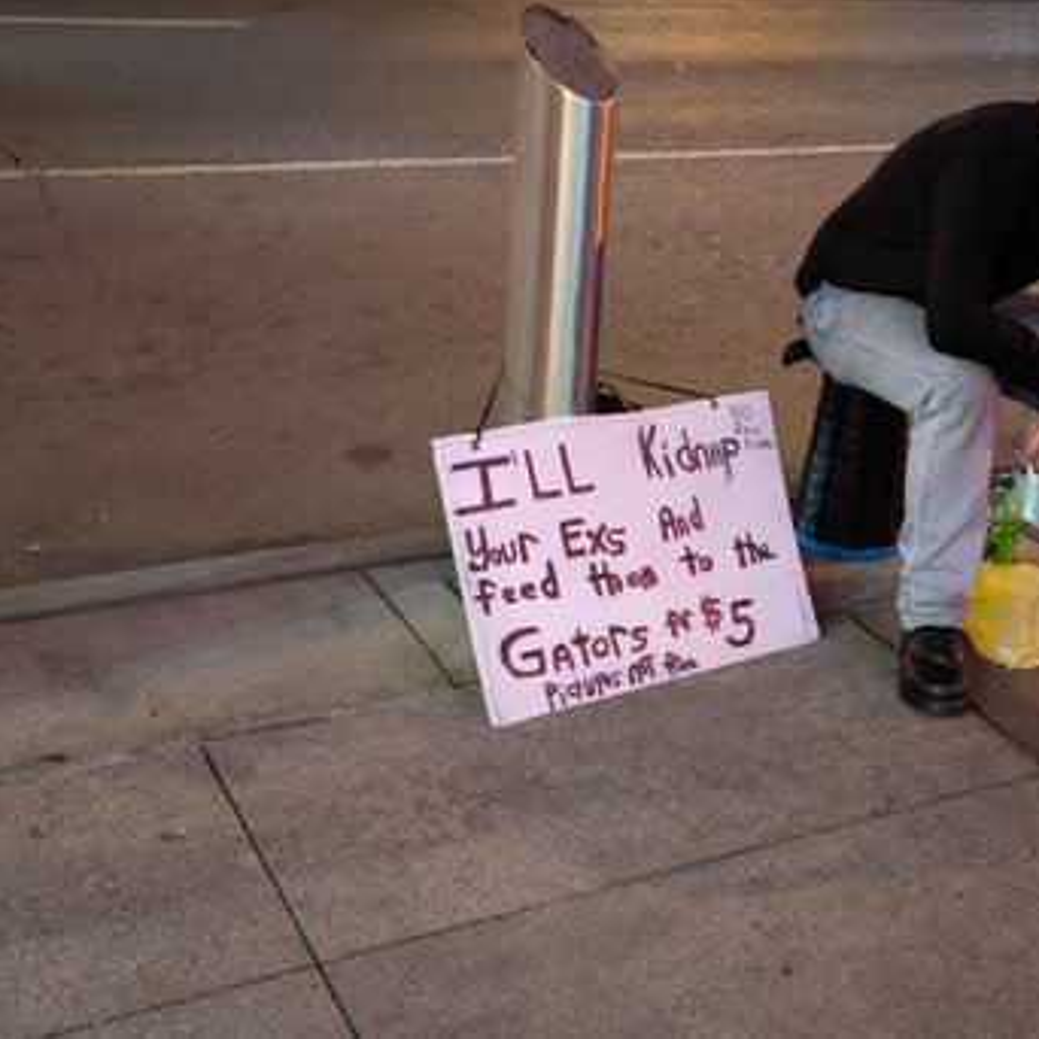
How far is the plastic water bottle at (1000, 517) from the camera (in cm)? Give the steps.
Endpoints: (1010, 470), (999, 564)
Physical span ≈ 22.4 cm
Apparent span = √((1010 - 999)² + (564 - 470)²) = 95 px
Focal length ≈ 1860 px
Depth = focal length × physical span / apparent span = 1860 × 22.4 / 95 = 438.6 cm
